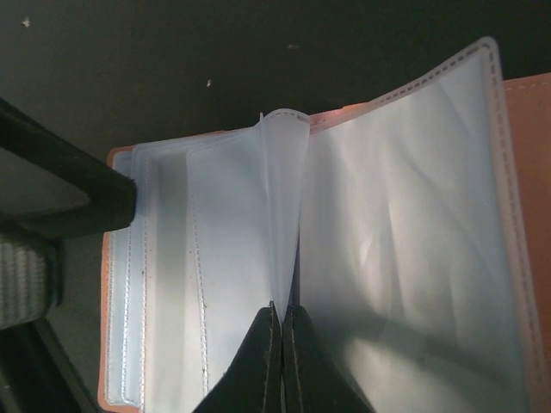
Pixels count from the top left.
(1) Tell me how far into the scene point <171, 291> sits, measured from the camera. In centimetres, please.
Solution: 11.5 centimetres, roughly.
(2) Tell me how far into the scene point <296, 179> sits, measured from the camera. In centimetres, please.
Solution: 10.0 centimetres, roughly.
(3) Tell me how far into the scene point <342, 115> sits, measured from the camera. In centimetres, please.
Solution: 10.3 centimetres, roughly.
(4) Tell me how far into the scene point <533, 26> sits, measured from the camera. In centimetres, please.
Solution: 8.4 centimetres, roughly.
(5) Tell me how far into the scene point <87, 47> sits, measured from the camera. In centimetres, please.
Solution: 17.3 centimetres, roughly.
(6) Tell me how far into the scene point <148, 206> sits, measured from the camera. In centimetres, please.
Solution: 12.6 centimetres, roughly.
